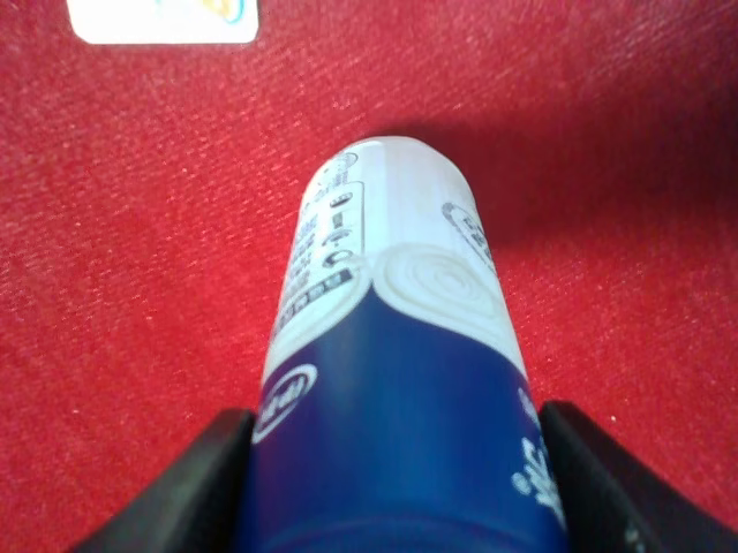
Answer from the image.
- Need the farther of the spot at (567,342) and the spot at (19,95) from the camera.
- The spot at (567,342)
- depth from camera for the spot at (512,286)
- 23.1 centimeters
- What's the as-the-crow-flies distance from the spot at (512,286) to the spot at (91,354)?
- 14.8 centimeters
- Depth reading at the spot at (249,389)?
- 25.3 centimeters
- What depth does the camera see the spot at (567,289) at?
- 23.1 centimeters
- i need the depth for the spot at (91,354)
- 24.7 centimeters
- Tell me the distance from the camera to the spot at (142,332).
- 24.2 centimeters
